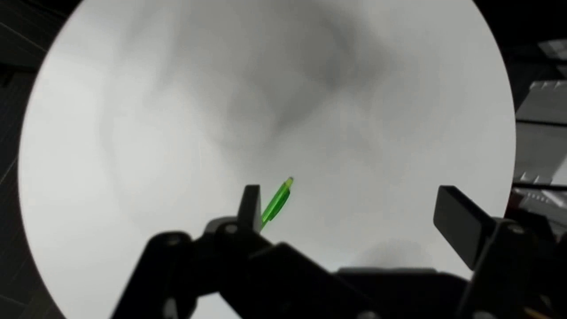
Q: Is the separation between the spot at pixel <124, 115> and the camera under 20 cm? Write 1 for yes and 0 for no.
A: 0
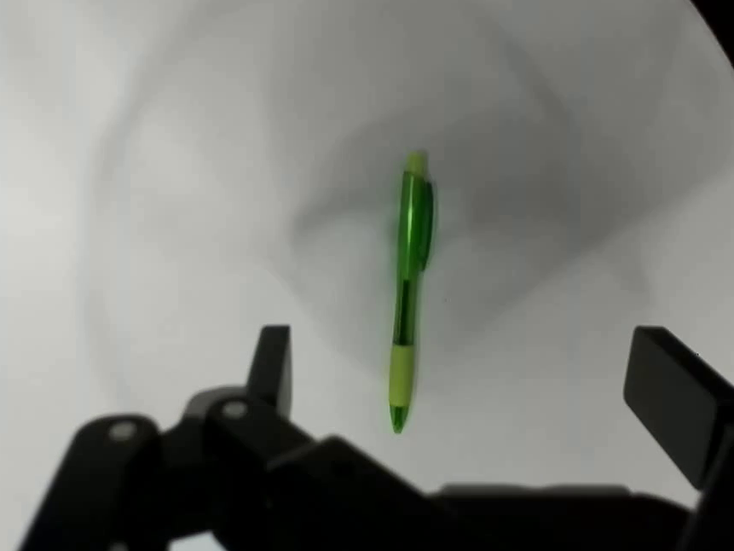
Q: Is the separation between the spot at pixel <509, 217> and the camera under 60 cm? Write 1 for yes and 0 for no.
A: 1
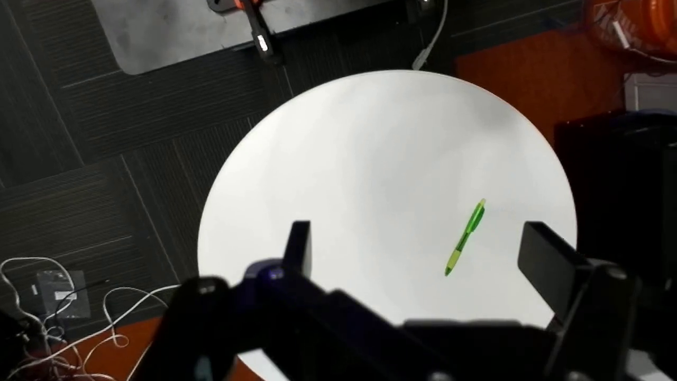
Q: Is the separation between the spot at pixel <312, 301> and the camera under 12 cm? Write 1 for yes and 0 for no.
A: 1
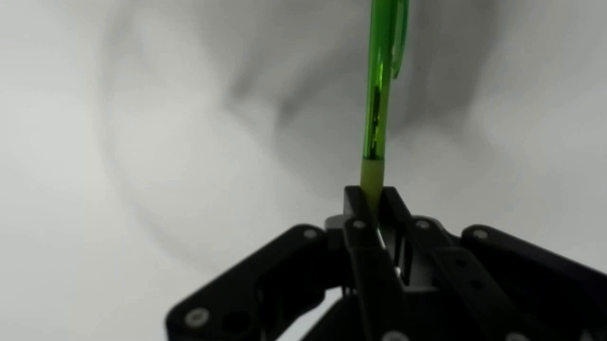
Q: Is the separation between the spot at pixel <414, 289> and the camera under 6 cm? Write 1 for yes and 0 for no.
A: 0
